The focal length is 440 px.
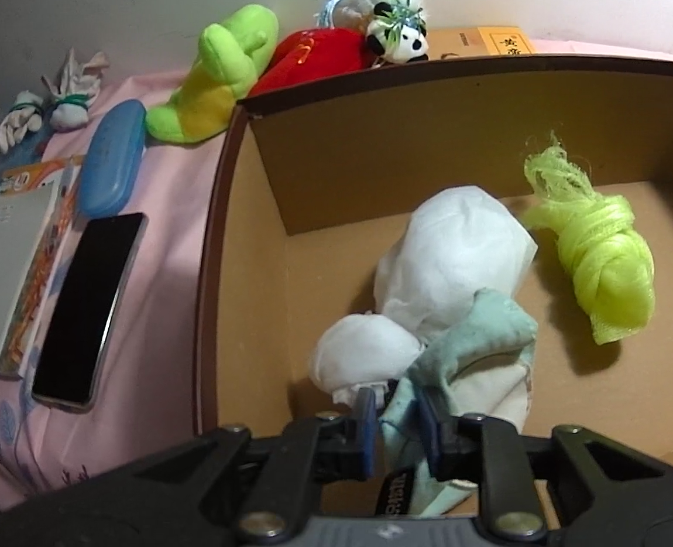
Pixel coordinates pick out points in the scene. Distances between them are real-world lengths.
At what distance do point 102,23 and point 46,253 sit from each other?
34.4 cm

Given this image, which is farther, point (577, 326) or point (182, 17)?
point (182, 17)

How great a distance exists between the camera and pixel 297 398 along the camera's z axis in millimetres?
231

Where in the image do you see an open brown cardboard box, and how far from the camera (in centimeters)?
[215, 229], 16.7 centimeters

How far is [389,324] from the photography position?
0.20 metres

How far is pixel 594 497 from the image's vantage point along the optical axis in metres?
0.06

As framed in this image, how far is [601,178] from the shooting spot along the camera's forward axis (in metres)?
0.28

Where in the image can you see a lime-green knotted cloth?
[607, 265]

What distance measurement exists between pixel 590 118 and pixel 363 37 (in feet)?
0.84

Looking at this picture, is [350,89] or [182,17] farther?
[182,17]

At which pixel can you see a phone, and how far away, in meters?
(81,306), 0.312 meters

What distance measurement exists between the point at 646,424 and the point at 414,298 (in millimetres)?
148

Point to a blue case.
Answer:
(109, 165)

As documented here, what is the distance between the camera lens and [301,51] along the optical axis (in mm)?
388

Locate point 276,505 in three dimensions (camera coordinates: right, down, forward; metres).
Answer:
(-0.011, 0.038, 0.064)

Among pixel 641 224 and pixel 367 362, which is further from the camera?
pixel 641 224

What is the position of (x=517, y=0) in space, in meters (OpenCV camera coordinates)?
(0.204, -0.332, 0.416)

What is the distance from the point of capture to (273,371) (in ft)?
0.67

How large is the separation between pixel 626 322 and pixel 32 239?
51.3 cm

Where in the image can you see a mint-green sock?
[473,346]

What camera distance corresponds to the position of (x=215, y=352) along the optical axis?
141 mm

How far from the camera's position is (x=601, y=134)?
0.815 feet

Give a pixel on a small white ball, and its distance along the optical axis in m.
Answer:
(362, 353), 0.187 m
